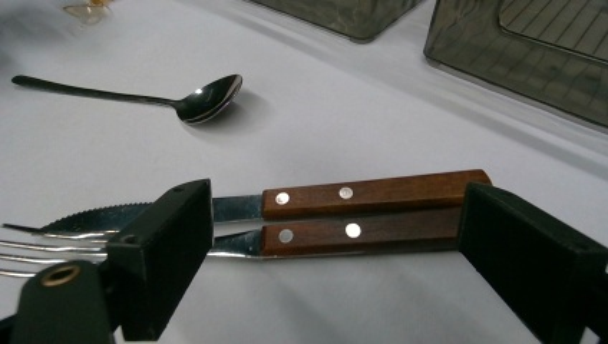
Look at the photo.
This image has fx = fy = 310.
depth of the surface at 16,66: 241 millimetres
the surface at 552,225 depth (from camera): 66 millimetres
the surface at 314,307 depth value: 114 millimetres
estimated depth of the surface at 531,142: 153 millimetres
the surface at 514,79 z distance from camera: 166 millimetres
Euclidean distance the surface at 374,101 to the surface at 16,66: 275 millimetres
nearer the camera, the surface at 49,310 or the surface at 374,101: the surface at 49,310
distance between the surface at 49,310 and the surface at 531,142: 188 millimetres
